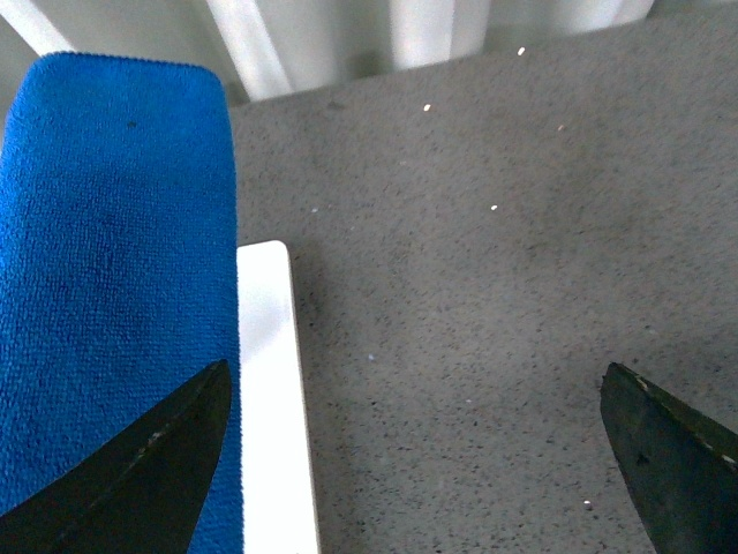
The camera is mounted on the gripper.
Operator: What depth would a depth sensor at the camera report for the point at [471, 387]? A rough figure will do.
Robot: Roughly 12 inches
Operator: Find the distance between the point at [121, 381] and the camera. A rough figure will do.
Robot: Roughly 6 inches
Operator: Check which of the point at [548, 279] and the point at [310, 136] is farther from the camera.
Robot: The point at [310, 136]
